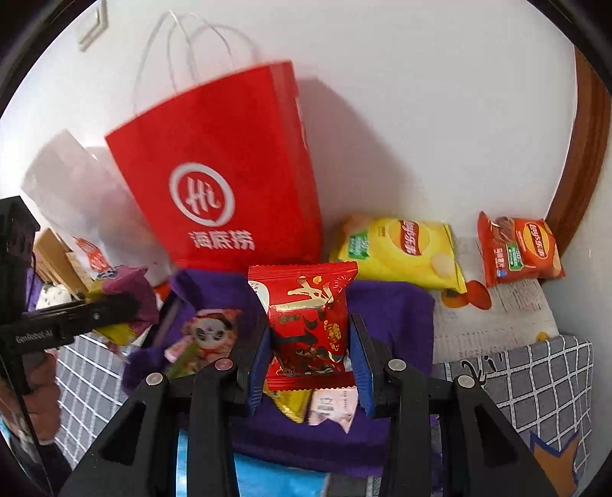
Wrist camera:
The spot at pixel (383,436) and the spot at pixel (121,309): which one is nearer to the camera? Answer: Closer: the spot at pixel (121,309)
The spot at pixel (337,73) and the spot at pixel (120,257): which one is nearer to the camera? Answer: Closer: the spot at pixel (337,73)
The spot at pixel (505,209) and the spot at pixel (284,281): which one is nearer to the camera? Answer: Closer: the spot at pixel (284,281)
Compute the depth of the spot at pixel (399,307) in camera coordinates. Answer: Looks like 26 cm.
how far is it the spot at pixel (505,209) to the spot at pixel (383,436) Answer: Estimated: 39 cm.
